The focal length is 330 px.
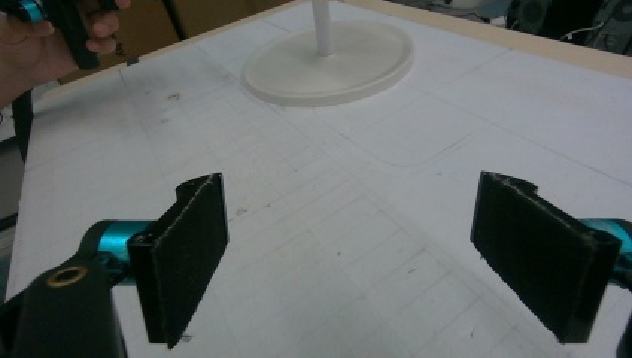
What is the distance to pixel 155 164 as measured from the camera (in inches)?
11.99

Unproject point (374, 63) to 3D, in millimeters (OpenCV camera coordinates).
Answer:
(65, -126, 354)

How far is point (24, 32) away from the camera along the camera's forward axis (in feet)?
1.040

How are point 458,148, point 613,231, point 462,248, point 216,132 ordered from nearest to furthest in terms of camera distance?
point 613,231
point 462,248
point 458,148
point 216,132

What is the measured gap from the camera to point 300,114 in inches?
12.85

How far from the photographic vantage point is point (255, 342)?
170 millimetres

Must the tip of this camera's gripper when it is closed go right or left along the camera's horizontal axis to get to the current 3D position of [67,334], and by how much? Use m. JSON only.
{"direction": "left", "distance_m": 0.045}

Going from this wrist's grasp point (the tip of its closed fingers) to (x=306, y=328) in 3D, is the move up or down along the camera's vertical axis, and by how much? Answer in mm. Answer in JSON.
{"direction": "down", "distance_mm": 73}

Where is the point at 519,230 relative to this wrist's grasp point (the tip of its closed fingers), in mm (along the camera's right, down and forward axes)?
(42, 6, -32)

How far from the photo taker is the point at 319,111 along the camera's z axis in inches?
12.80

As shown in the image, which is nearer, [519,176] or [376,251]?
[376,251]

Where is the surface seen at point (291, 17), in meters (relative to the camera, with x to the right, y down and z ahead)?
(-0.042, -0.278, 0.556)

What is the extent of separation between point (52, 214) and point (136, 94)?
208 millimetres

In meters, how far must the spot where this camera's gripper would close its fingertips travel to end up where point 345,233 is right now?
0.104

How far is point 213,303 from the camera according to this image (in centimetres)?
19.0

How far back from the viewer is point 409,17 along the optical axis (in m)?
0.470

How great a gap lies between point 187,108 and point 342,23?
25.3 centimetres

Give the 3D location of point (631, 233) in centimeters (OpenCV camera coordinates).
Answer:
(7.0, 1.2, 7.2)

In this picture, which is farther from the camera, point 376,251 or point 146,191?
point 146,191

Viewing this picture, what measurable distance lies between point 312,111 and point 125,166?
0.618ft

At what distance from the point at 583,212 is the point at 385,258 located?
122 millimetres

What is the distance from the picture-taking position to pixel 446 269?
182mm

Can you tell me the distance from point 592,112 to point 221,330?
0.314 metres

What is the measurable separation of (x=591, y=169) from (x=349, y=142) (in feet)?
0.559

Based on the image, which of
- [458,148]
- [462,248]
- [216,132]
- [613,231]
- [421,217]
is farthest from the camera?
[216,132]

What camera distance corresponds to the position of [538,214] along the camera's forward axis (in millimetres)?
74

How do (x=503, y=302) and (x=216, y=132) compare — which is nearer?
(x=503, y=302)
